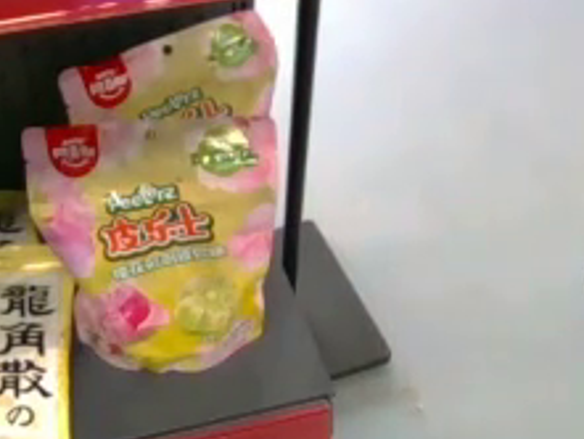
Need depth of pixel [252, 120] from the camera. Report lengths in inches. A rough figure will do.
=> It's 24 inches away.
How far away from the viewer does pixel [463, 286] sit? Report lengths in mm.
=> 1373 millimeters.
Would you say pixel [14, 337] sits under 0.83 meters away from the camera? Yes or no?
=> Yes.
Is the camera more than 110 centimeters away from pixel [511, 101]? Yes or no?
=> Yes.
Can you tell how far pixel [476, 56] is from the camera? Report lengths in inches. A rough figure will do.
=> It's 68 inches away.
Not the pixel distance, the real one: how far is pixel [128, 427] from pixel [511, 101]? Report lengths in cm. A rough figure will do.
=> Best guess: 120 centimeters.
